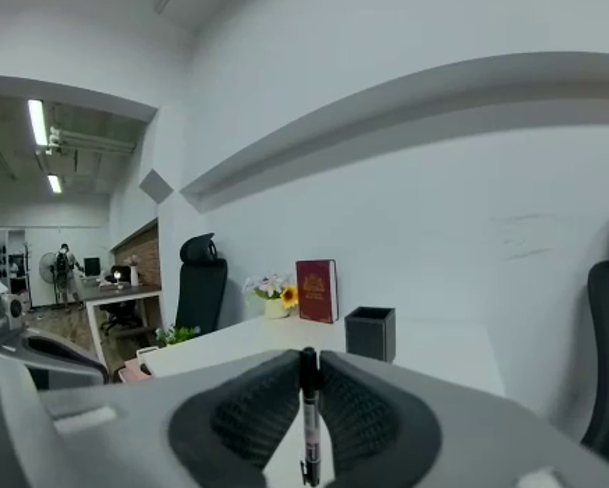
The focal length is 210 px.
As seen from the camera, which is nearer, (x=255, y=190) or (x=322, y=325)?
(x=322, y=325)

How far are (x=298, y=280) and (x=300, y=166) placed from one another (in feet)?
1.557

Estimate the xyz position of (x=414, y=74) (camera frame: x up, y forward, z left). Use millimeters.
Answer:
(467, 445, -297)

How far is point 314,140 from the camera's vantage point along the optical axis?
81.9 centimetres

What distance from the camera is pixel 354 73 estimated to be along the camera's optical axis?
0.547 meters

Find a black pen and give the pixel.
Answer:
(310, 416)

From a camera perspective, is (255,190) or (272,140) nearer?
(272,140)

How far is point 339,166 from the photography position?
2.483ft

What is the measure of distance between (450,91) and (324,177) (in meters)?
0.533

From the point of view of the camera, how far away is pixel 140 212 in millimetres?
2174

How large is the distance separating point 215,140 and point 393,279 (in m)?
1.069

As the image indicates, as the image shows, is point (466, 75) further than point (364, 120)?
No

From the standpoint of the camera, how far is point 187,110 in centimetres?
126.4

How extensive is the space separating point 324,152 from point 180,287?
1.127 meters

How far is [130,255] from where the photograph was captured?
3.039 meters

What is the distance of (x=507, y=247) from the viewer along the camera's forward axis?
443 millimetres

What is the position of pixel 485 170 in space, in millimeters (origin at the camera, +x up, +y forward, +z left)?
(213, 471, -517)

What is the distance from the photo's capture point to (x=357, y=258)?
2.371 feet
